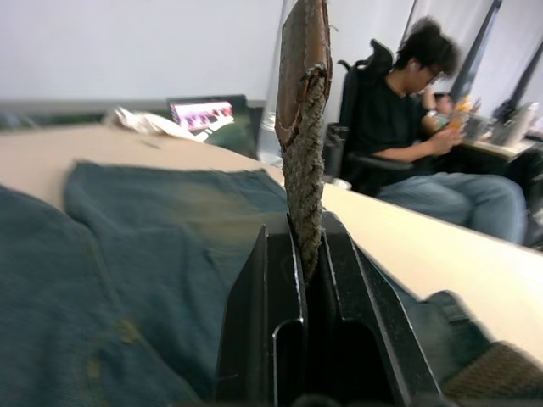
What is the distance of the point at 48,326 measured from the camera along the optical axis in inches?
8.01

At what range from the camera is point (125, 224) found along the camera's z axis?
0.316 m

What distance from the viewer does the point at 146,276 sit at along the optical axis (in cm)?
25.9

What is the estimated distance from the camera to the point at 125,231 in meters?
0.302

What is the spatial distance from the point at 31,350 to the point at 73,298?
0.132ft

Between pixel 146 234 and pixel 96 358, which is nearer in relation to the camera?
pixel 96 358

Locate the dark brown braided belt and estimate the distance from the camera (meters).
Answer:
[305,162], 0.072 meters

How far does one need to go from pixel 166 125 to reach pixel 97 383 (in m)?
0.549

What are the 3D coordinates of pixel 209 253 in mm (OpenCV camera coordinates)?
(-58, 46, 309)

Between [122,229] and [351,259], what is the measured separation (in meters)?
0.283

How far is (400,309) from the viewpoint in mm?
63

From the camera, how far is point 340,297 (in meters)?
0.062

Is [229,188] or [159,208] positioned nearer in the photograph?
[159,208]

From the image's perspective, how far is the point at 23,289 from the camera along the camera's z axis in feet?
0.734

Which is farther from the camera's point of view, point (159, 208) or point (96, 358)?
point (159, 208)

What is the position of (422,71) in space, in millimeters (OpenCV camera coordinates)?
(588, -515, 1300)

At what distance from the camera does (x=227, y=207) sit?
41.1 cm

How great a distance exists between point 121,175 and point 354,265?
0.400 m
